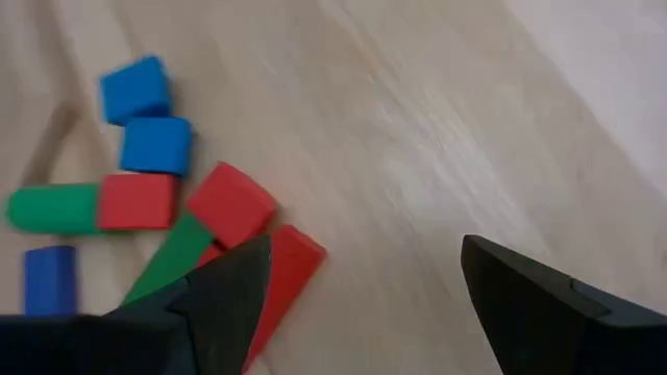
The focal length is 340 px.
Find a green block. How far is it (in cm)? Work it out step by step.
Pixel: (49, 208)
Edge pixels: (52, 184), (52, 233)
Size in pixels = 233 - 184 = 49 px
Real size ≈ 2.8 cm
Distance from the camera = focal length × real size / size in pixels = 340 × 2.8 / 49 = 19.4 cm
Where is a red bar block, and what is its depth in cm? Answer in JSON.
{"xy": [297, 253], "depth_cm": 15.9}
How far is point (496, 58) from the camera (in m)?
0.162
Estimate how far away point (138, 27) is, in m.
0.220
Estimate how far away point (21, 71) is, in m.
0.240
